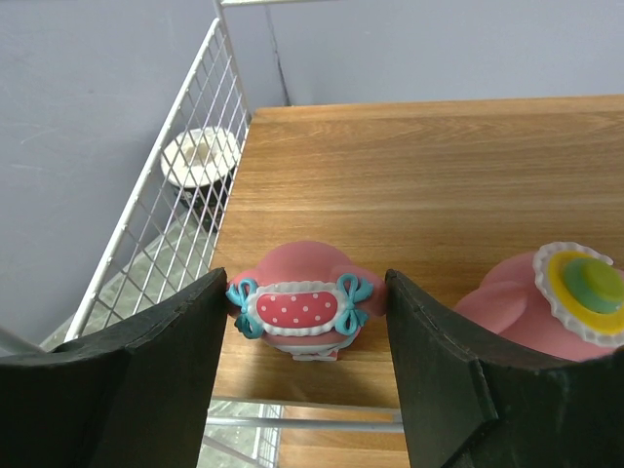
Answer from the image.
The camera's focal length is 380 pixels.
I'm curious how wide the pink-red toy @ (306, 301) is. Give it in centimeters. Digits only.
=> 3.8
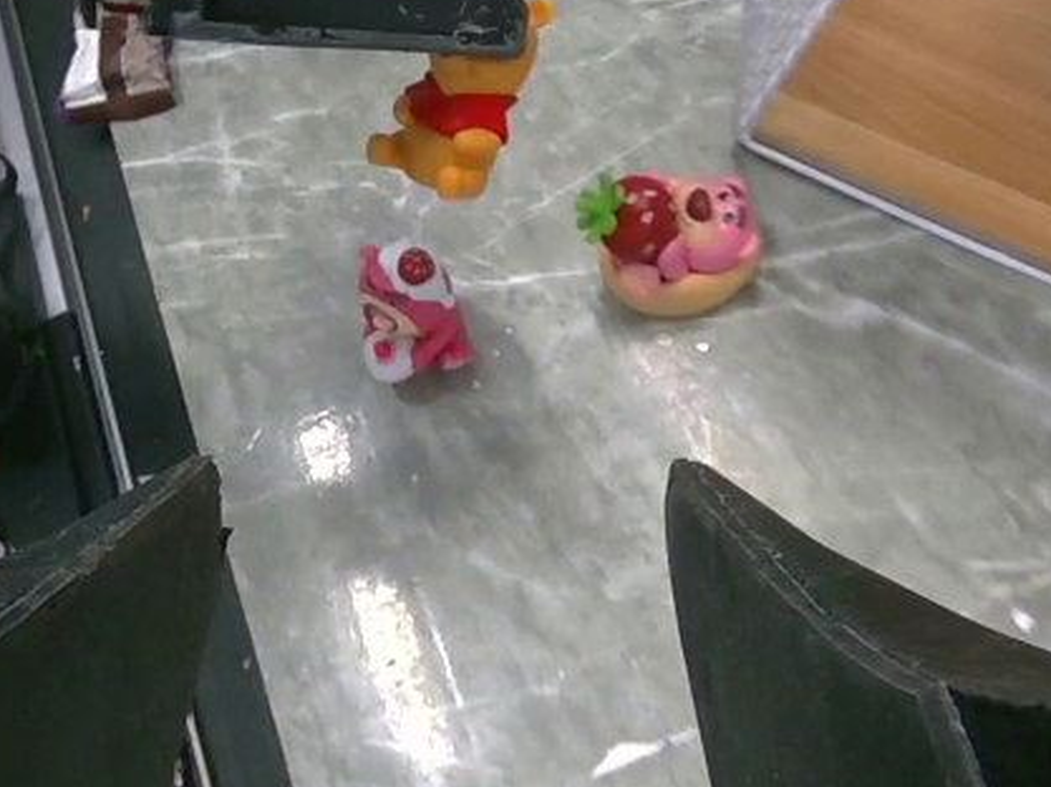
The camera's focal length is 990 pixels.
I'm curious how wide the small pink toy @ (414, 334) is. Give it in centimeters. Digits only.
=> 3.4
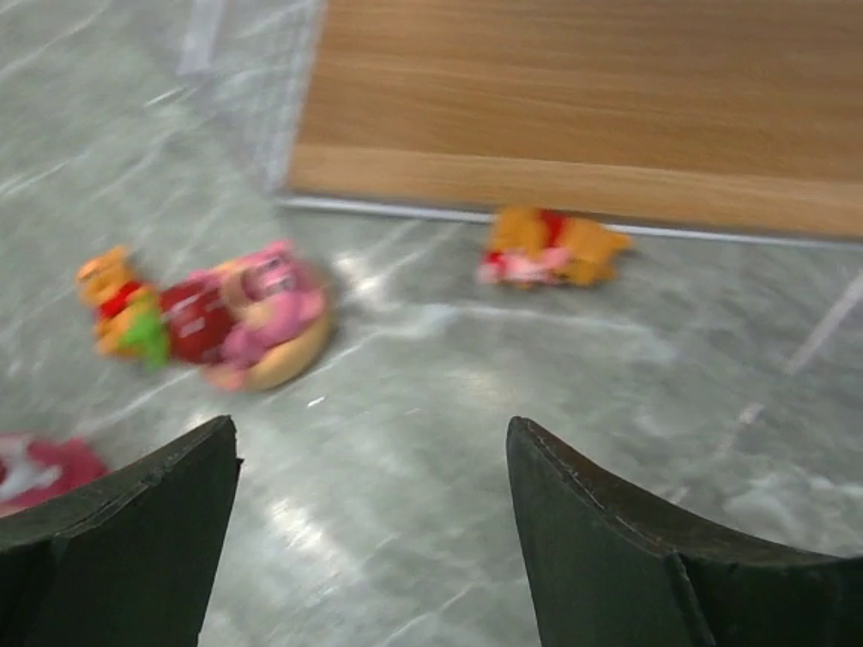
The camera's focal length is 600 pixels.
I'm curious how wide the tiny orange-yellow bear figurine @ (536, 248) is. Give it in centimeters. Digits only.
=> 2.5
